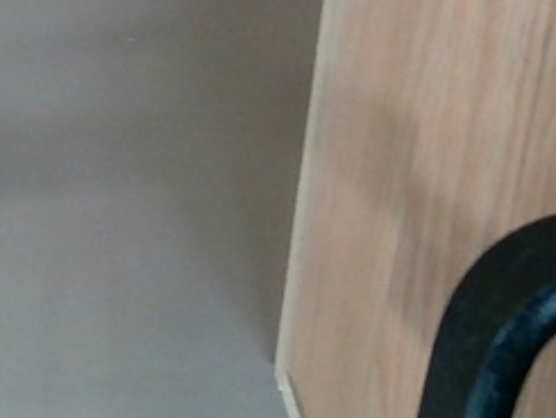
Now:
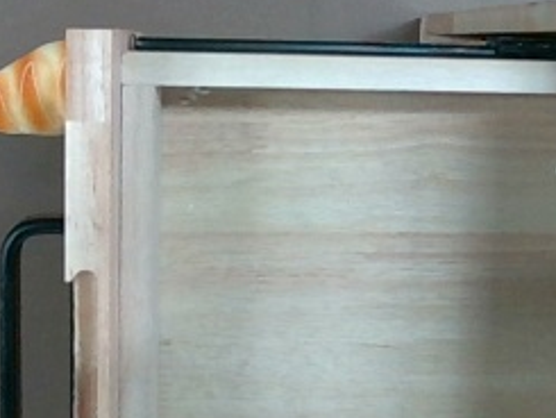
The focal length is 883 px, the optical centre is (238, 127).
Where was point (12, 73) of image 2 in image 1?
out of view
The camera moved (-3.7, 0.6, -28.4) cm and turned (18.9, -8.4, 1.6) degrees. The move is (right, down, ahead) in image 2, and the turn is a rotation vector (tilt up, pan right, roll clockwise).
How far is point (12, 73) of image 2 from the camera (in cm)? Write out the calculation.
In image 1: out of view, so can't triangulate
Depth ≈ 59.2 cm
